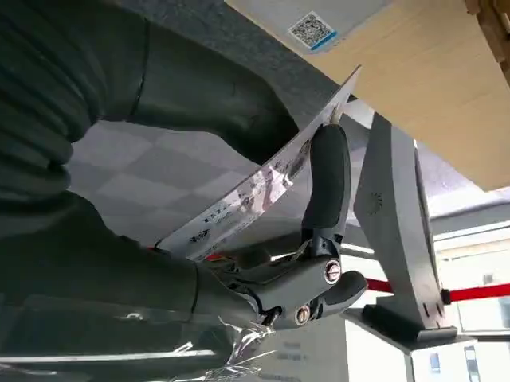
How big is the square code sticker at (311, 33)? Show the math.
Actual size: about 2.1 cm
Opposite edges: (301, 43), (324, 21)
Size in pixels = sqrt((324 - 301)^2 + (43 - 21)^2) = 32 px
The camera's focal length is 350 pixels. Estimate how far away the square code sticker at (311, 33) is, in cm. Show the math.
Distance = focal length * actual size / size in pixels = 350 * 2.1 / 32 = 23.0 cm
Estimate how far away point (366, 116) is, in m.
1.731
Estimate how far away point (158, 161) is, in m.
2.244
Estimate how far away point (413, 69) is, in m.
0.304
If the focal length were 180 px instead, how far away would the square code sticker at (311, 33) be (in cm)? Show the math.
Distance = focal length * actual size / size in pixels = 180 * 2.1 / 32 = 11.8 cm
